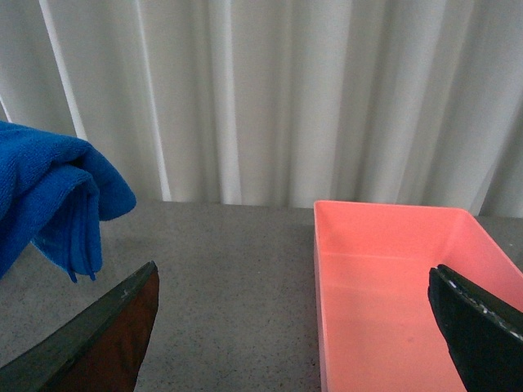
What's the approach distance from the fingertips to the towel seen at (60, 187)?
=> 0.156 m
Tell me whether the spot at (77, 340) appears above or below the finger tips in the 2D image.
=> Below
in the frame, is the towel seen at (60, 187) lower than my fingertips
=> No
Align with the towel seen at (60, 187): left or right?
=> Left
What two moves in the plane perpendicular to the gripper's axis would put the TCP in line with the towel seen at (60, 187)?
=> 0.172 m to the left, 0.053 m down
